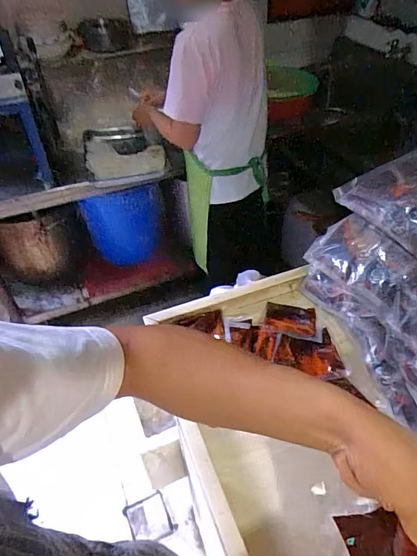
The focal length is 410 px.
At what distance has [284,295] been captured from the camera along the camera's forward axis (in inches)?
26.86

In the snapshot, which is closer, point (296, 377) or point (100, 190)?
point (296, 377)

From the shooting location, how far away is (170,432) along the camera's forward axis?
95.6cm

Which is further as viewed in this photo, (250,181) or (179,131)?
(250,181)

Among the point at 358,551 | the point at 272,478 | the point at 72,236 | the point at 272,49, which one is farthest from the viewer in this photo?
the point at 72,236

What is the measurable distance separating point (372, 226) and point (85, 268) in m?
1.58

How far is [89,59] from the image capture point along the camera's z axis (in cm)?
166.9

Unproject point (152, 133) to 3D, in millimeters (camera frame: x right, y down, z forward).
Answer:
(-207, -539, 1519)

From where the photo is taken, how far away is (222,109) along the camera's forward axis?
4.116ft

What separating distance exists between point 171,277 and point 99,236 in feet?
1.22

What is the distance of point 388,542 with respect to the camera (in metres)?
0.29

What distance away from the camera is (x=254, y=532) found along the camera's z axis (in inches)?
17.46

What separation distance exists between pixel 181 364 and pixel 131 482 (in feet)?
4.47

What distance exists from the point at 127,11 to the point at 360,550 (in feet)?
5.98

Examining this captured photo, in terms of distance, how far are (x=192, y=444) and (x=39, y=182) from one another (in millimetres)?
1324

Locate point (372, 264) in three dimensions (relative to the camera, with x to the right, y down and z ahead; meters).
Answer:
(0.211, -0.018, 0.515)

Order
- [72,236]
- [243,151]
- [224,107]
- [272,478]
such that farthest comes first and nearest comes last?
[72,236]
[243,151]
[224,107]
[272,478]

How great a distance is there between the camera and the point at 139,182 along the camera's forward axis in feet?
4.95

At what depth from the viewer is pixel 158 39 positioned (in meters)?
1.57

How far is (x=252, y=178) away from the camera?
140.3cm

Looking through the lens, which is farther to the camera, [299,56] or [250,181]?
[250,181]

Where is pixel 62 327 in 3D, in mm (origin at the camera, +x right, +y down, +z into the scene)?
(-134, 46, 383)

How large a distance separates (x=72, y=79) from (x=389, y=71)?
3.957 ft
